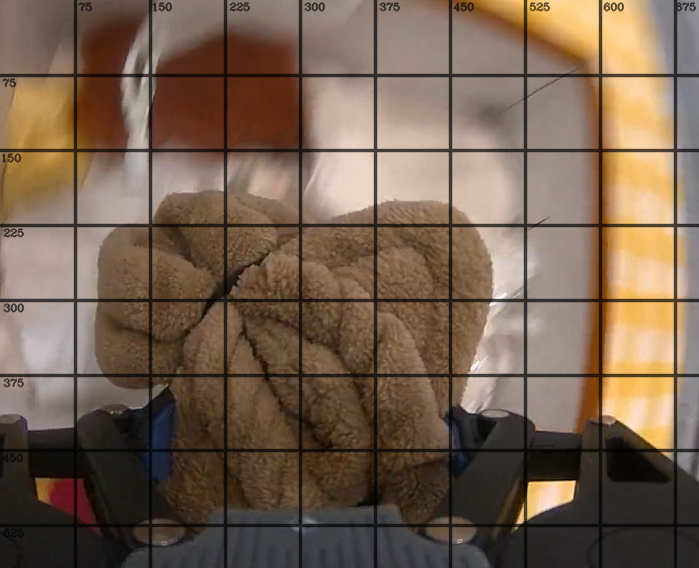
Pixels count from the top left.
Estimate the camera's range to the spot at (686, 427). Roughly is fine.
102 centimeters
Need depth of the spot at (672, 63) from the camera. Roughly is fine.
108 centimeters
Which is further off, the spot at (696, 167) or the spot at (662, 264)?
The spot at (696, 167)
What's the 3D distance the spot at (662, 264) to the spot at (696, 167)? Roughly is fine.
99 centimeters
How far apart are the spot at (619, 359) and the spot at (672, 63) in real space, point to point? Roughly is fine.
121 centimeters
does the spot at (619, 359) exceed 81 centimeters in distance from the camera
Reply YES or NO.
NO
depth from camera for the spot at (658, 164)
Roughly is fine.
41 centimeters
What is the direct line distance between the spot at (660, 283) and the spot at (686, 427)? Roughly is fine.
93 centimeters
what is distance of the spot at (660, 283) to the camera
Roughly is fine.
40 centimeters
